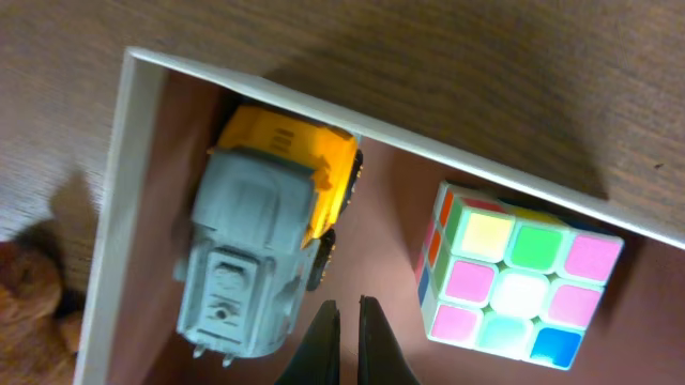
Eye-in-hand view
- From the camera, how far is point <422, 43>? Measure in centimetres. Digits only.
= 16.6
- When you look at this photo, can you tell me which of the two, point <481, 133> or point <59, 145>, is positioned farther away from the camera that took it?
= point <59, 145>
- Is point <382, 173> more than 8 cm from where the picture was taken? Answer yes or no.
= Yes.
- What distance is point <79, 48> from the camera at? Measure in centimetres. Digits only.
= 18.8
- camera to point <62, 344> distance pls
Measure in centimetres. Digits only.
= 20.9
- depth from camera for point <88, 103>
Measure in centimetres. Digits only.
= 19.4
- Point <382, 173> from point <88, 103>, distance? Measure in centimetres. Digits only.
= 17.0
